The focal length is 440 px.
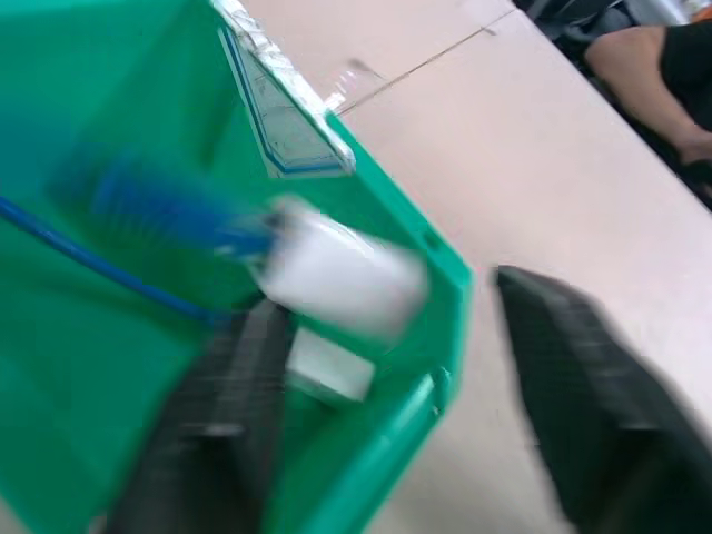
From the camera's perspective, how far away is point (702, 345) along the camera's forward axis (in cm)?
34.9

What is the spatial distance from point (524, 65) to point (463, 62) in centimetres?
9.8

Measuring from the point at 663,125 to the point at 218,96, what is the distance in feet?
3.410

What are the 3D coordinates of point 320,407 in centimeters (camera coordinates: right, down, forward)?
(-1.4, 5.7, 17.9)

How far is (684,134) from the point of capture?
87.4 centimetres

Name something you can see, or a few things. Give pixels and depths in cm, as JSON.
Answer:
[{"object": "white coupler", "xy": [339, 278], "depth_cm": 9.1}]

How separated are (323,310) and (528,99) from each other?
41.1 centimetres

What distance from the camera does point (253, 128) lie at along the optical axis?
0.170 m

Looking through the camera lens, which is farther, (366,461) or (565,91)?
(565,91)

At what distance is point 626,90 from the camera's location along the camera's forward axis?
95.7 centimetres

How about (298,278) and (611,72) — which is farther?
(611,72)

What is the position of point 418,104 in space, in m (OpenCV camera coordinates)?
(0.048, -0.126, 0.334)

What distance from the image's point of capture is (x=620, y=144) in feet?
1.522

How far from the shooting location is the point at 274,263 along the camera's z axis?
87 millimetres

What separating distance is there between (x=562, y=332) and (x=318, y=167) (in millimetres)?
113

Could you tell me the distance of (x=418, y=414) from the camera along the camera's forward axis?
0.158 metres

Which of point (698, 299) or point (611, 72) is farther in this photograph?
point (611, 72)

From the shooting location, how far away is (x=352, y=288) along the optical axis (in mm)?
93
